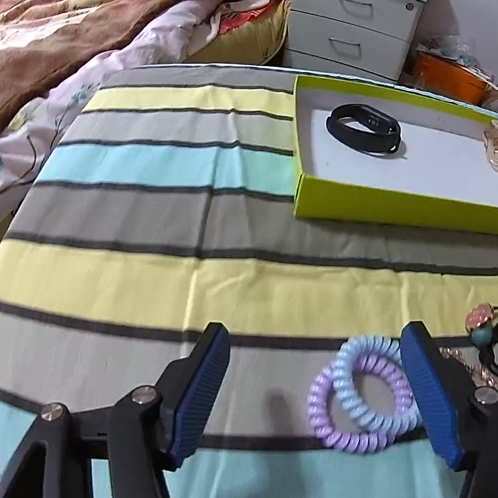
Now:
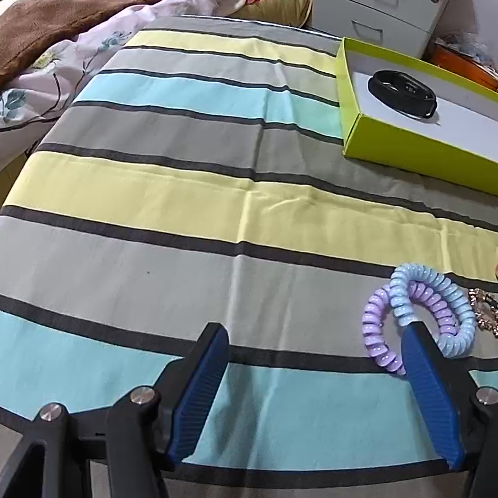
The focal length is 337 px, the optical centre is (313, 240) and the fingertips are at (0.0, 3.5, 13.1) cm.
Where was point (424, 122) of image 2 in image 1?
[389, 159]
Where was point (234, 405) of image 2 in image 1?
[187, 484]
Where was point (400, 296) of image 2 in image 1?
[343, 379]
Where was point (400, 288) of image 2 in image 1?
[342, 370]
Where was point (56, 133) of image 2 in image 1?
[20, 219]
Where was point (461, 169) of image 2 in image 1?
[426, 213]
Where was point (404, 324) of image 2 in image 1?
[347, 407]
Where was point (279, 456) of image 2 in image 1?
out of view
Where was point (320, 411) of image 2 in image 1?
[267, 487]
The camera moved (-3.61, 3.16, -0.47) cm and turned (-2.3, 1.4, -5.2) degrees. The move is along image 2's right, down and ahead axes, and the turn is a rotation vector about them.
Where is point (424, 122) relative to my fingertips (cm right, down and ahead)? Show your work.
Match in image 1: (389, 159)
Lens distortion: too large to triangulate
Depth by eye ~ 27.7 cm
Right of the camera ~ 10.0 cm
Down from the camera ~ -10.6 cm
From the fingertips = (right, down, depth) - fingertips = (10.0, -10.6, 27.7) - (0.0, 3.5, 13.1) = (10.0, -14.1, 14.6) cm
If I closed now, would that point be between the fingertips? no
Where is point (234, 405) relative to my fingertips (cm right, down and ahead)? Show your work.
Match in image 1: (187, 484)
Lens distortion: too large to triangulate
Depth by eye ~ 12.0 cm
Right of the camera ~ -3.1 cm
Down from the camera ~ 6.6 cm
From the fingertips = (right, down, depth) - fingertips = (-3.1, 6.6, 12.0) - (0.0, 3.5, 13.1) = (-3.1, 3.1, -1.1) cm
If I closed now, would that point be between the fingertips? no
